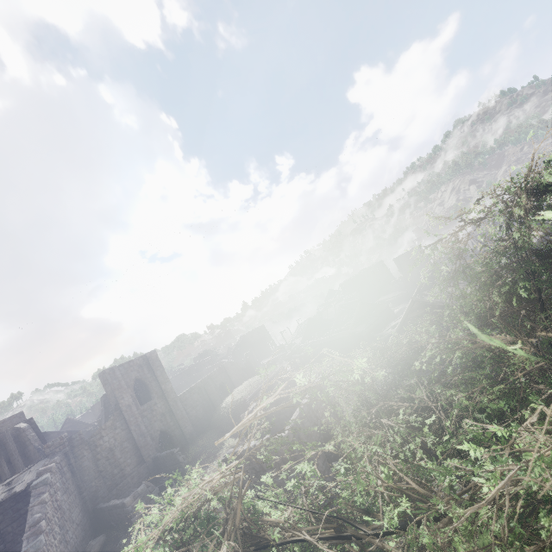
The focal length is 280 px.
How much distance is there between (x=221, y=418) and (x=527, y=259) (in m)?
32.9

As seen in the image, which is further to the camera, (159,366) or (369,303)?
(369,303)

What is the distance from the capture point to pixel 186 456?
27359 millimetres

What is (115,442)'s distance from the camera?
2495 cm

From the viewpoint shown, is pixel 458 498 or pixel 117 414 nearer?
pixel 458 498

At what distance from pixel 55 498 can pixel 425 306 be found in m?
30.5

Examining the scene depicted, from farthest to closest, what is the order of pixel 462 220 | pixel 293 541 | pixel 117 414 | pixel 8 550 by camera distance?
pixel 117 414
pixel 8 550
pixel 462 220
pixel 293 541

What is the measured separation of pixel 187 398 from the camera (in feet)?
107

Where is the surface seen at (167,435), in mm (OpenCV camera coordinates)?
(-11422, 16792, 29125)

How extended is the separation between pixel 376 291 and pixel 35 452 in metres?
64.3

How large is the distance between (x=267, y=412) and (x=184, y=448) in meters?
33.8

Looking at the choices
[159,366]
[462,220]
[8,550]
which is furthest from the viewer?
[159,366]

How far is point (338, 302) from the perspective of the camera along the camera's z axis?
6419 centimetres

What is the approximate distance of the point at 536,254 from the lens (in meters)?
3.08

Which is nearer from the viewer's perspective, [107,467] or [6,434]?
[107,467]

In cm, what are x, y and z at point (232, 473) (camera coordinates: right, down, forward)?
(-24, 108, 150)

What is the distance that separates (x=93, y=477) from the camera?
22469 millimetres

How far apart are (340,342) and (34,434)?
118 feet

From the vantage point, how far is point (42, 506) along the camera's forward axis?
16.3 metres

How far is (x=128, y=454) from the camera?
82.9ft

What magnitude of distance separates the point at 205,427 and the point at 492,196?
36288 mm

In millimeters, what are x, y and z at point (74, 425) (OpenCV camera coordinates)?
(-35071, 26059, 48062)

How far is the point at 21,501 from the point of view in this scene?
66.1 feet
